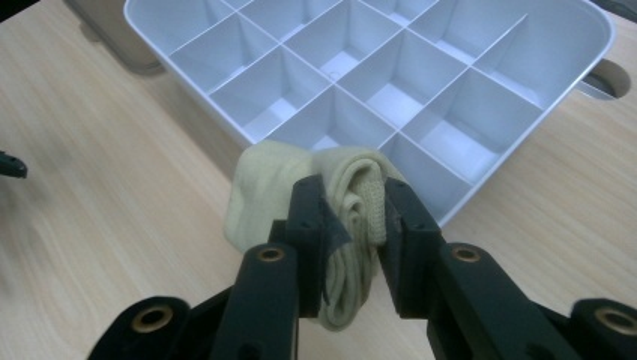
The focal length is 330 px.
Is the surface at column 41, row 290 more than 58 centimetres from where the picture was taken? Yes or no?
No
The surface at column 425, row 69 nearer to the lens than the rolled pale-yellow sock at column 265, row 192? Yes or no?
No
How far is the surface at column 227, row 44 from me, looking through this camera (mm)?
289 millimetres
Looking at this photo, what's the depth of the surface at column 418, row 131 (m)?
0.246 metres
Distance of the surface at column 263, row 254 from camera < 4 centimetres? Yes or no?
No
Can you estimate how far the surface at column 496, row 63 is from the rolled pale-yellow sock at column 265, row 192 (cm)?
25.6 centimetres
